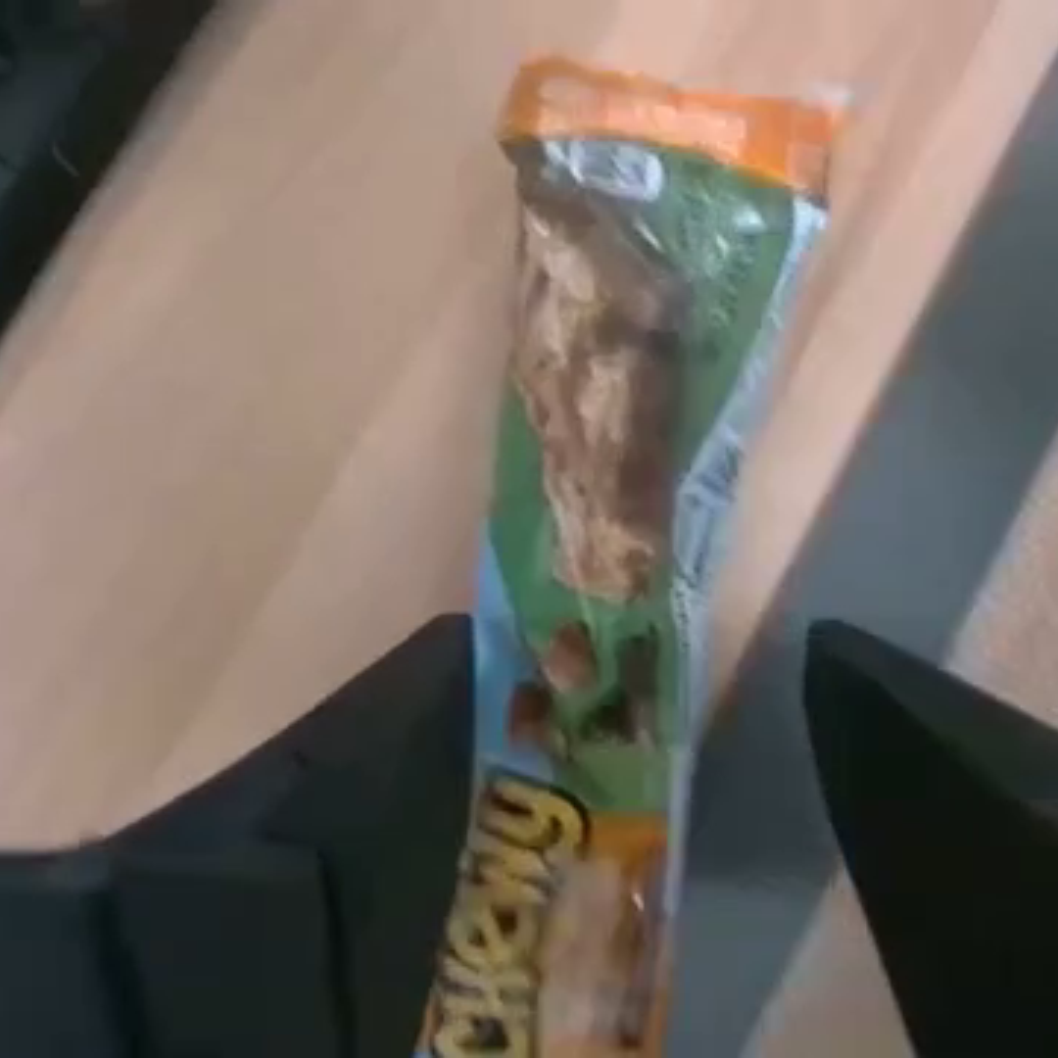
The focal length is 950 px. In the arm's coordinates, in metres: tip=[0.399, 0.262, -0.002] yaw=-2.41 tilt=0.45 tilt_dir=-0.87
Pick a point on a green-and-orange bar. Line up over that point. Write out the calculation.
Green-and-orange bar: pixel (618, 504)
Going straight down, the gripper lands at: (636, 682)
Error right in the image ≈ -0.004 m
Error up in the image ≈ 0.018 m
Image right, in the arm's axes = (cos(yaw), sin(yaw)) = (cos(-2.41), sin(-2.41)) = (-0.744, -0.668)
Image up, in the arm's axes = (-sin(yaw), cos(yaw)) = (0.668, -0.744)
Move = error right × image right + error up × image up = -0.004 × (-0.744, -0.668) + 0.018 × (0.668, -0.744) = (0.015, -0.011) m
New position = tip + move = (0.399, 0.262) + (0.015, -0.011) = (0.414, 0.251) m
Distance to move = √(0.015² + (-0.011)²) = 0.019 m
Lined up to begin with (within 0.02 m)? 0.019 < 0.02, so yes
